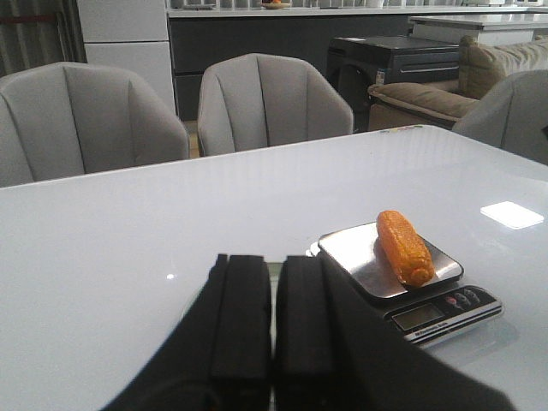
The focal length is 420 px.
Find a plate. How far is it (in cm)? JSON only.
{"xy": [354, 248], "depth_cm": 53.9}
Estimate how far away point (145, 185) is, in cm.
80.3
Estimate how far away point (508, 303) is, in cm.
50.3
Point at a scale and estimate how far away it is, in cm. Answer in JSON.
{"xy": [443, 308], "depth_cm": 46.1}
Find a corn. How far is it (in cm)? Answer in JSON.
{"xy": [409, 259], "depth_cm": 45.9}
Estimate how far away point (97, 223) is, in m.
0.67
